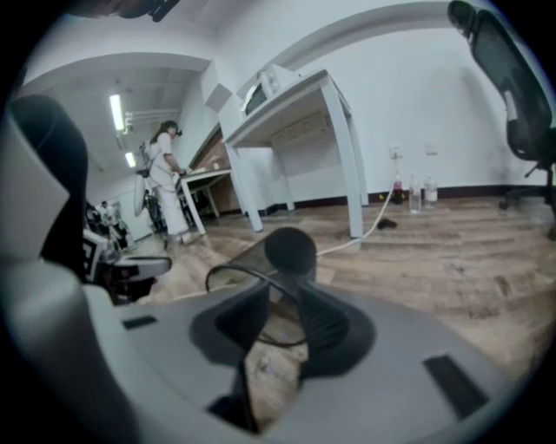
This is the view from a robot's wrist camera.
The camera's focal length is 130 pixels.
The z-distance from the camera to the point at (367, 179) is 88 cm.
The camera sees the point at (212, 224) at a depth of 201 cm.
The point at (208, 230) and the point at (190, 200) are 47 cm apart.
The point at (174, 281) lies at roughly 58 cm from the camera.
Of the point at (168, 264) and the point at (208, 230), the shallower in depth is the point at (168, 264).
